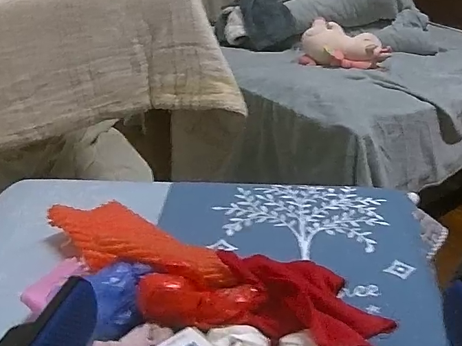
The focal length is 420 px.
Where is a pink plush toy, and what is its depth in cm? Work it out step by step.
Position in the image: (344, 45)
Edges: (300, 38), (388, 55)
Size in the image = sqrt((388 - 300)^2 + (55 - 38)^2) = 90 px
Real size ≈ 31.1 cm
Distance = focal length * real size / size in the image = 420 * 31.1 / 90 = 145.1 cm
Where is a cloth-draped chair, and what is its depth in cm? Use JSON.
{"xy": [47, 59], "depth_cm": 63.4}
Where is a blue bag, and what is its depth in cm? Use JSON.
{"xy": [116, 292], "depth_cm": 30.9}
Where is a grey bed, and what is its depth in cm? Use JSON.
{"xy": [371, 86], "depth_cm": 116.5}
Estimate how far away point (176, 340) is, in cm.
26.4
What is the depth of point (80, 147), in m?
1.902
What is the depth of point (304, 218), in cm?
50.0
